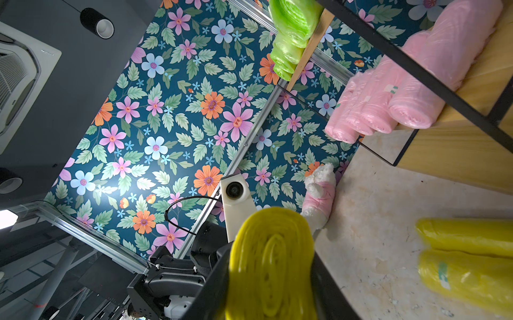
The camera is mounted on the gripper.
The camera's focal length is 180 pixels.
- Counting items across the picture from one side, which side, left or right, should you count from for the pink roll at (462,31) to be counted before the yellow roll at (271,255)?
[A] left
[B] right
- B
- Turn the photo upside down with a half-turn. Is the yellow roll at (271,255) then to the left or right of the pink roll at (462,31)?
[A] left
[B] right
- B
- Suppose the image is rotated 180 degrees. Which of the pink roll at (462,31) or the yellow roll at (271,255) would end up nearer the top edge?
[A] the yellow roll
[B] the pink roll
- A
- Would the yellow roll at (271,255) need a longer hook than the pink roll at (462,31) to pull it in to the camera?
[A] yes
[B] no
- B
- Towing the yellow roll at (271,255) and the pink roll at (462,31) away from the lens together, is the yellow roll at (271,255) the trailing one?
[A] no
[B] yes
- B
